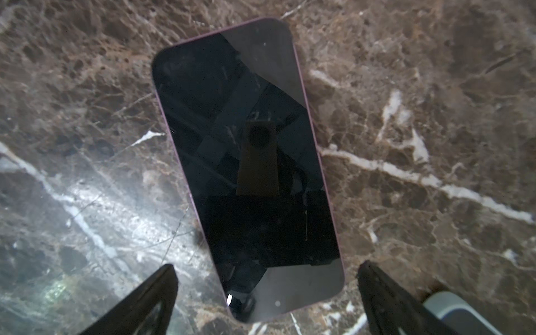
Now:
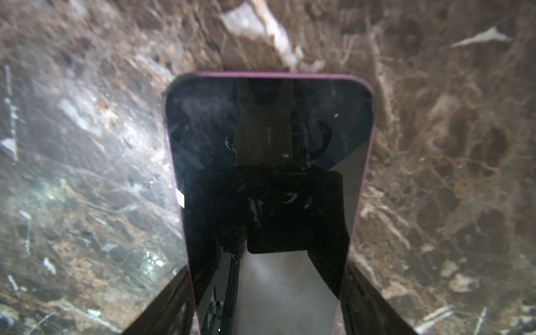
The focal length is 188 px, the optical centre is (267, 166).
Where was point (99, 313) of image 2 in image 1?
out of view
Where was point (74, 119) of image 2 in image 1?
out of view
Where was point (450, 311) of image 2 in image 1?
[265, 325]
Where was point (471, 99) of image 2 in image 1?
[164, 169]
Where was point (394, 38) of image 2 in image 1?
[96, 151]
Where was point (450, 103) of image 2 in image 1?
[152, 175]
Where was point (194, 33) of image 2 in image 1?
out of view
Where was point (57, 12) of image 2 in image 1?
out of view
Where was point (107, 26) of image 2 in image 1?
out of view
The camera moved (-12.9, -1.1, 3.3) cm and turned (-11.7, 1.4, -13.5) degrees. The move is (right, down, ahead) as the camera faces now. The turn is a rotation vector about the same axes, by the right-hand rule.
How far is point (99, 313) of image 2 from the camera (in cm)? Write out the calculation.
In image 1: out of view, so can't triangulate
Depth by eye ≈ 10.7 cm
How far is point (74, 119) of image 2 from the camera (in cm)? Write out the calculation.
In image 1: out of view, so can't triangulate
Depth by eye ≈ 6.9 cm
